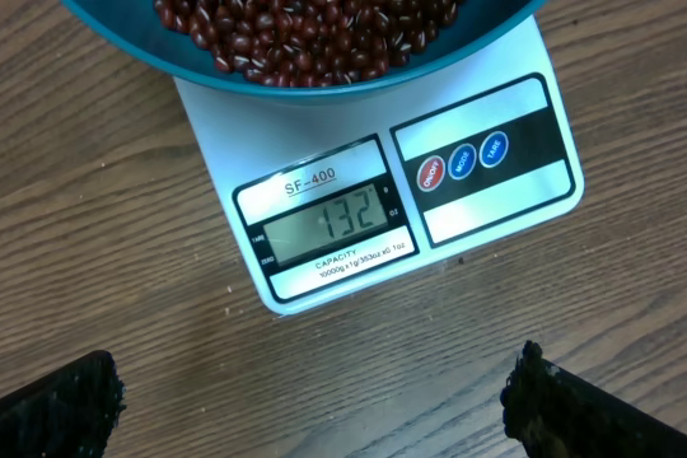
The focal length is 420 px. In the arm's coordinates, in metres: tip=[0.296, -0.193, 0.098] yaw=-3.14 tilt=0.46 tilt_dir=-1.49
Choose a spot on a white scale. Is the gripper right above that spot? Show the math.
White scale: pixel (369, 185)
Going straight down, the gripper lands at: (327, 305)
Error right in the picture ≈ 0.018 m
Error up in the picture ≈ 0.053 m
Picture right, in the arm's axes = (cos(yaw), sin(yaw)) = (cos(-3.14), sin(-3.14)) = (-1.000, -0.002)
Picture up, in the arm's axes = (-sin(yaw), cos(yaw)) = (0.002, -1.000)
Move = error right * picture right + error up * picture up = 0.018 * (-1.000, -0.002) + 0.053 * (0.002, -1.000) = (-0.018, -0.053) m
Goal = tip + move = (0.296, -0.193) + (-0.018, -0.053) = (0.278, -0.246) m
Length of the move = sqrt((-0.018)^2 + (-0.053)^2) = 0.056 m
Lined up (within 0.02 m)? 0.056 >= 0.02, so no
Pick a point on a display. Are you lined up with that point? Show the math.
Display: pixel (350, 215)
Going straight down, the gripper lands at: (327, 305)
Error right in the picture ≈ 0.010 m
Error up in the picture ≈ 0.040 m
Picture right, in the arm's axes = (cos(yaw), sin(yaw)) = (cos(-3.14), sin(-3.14)) = (-1.000, -0.002)
Picture up, in the arm's axes = (-sin(yaw), cos(yaw)) = (0.002, -1.000)
Move = error right * picture right + error up * picture up = 0.010 * (-1.000, -0.002) + 0.040 * (0.002, -1.000) = (-0.010, -0.040) m
Goal = tip + move = (0.296, -0.193) + (-0.010, -0.040) = (0.286, -0.233) m
Length of the move = sqrt((-0.010)^2 + (-0.040)^2) = 0.041 m
Lined up (within 0.02 m)? 0.041 >= 0.02, so no
